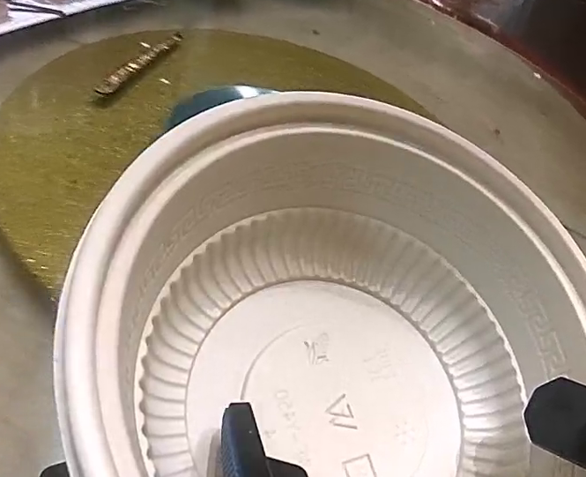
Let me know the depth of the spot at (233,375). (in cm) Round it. roughly 13 centimeters
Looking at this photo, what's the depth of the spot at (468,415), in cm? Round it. roughly 15 centimeters
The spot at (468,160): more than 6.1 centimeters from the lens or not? yes
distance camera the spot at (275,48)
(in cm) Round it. roughly 43 centimeters
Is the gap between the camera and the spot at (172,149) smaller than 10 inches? yes
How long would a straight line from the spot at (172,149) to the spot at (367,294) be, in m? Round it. roughly 0.08 meters
